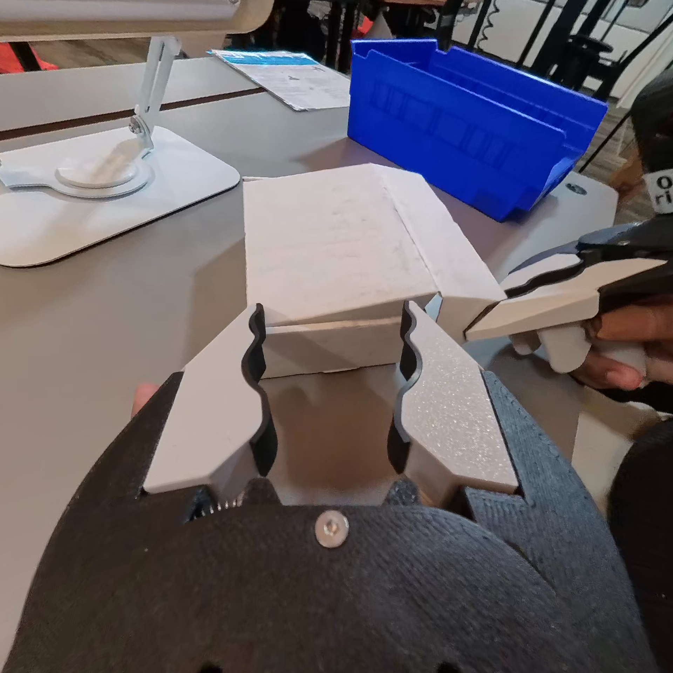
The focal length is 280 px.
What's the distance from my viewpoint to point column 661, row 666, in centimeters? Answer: 16.6 cm
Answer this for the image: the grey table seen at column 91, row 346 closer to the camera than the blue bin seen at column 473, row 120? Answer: yes
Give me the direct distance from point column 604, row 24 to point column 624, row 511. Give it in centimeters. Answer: 524.6 cm
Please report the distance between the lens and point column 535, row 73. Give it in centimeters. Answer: 122.7 cm
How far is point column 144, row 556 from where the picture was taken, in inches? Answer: 1.9 in
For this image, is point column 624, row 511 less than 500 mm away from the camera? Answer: yes
